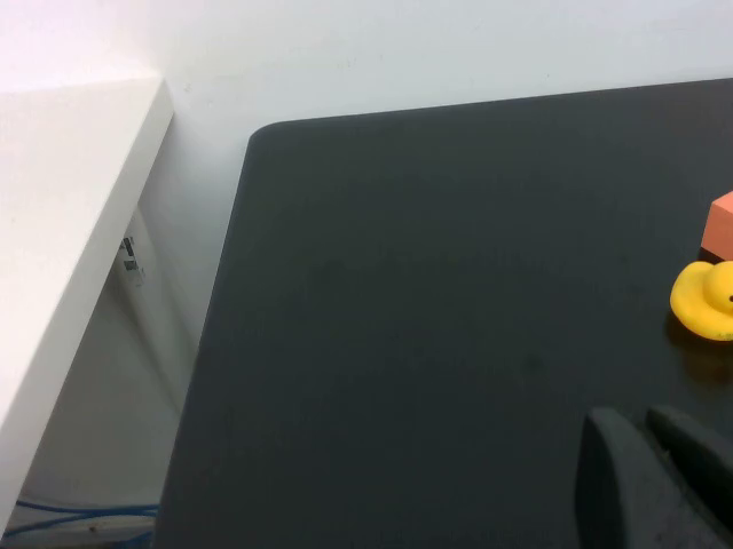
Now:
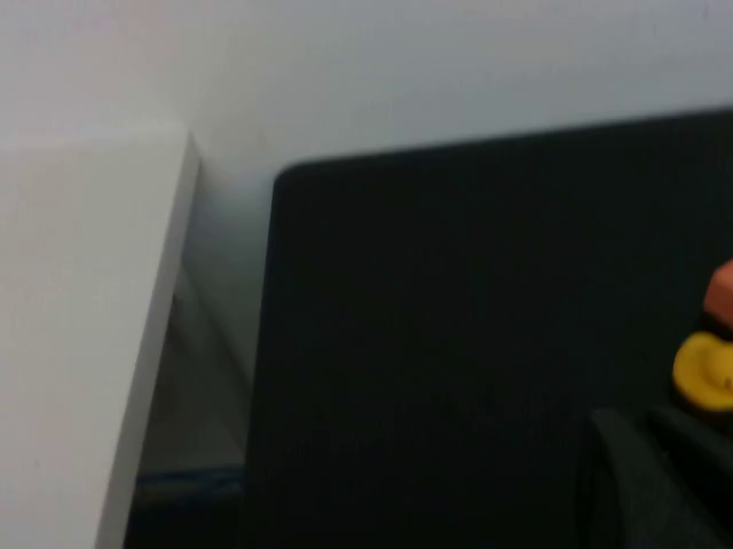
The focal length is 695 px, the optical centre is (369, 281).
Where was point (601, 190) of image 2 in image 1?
[591, 147]
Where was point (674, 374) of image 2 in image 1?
[672, 302]
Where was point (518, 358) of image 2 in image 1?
[500, 288]
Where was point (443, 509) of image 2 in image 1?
[410, 425]
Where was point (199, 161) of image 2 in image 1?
[172, 116]
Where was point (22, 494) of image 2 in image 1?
out of view
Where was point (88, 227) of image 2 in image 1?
[42, 153]
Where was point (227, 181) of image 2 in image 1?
[199, 140]
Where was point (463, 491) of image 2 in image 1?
[434, 408]
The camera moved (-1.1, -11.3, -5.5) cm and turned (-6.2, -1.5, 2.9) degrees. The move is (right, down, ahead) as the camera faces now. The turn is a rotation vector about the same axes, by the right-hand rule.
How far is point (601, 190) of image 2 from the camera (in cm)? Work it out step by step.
In image 1: (591, 147)
Lens distortion: small
Corrected for the turn = (591, 147) rotated by (6.2, 1.5, -2.9) degrees = (609, 53)
Shift in y = 53 - 190 = -137 px
Pixels from centre = 53 - 281 = -228 px
Depth = (focal length × move down - pixels from centre × move ahead) / shift = (695 × (-11.3) - (-228) × (-5.5)) / (-137) = (-7853.5 - 1254) / (-137) = -9107.5 / (-137) = 66.5 cm
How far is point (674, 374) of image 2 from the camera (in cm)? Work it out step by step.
In image 1: (672, 302)
Lens distortion: small
Corrected for the turn = (672, 302) rotated by (6.2, 1.5, -2.9) degrees = (694, 210)
Shift in y = 210 - 374 = -164 px
Pixels from centre = 210 - 281 = -71 px
Depth = (focal length × move down - pixels from centre × move ahead) / shift = (695 × (-11.3) - (-71) × (-5.5)) / (-164) = (-7853.5 - 390.5) / (-164) = -8244 / (-164) = 50.3 cm
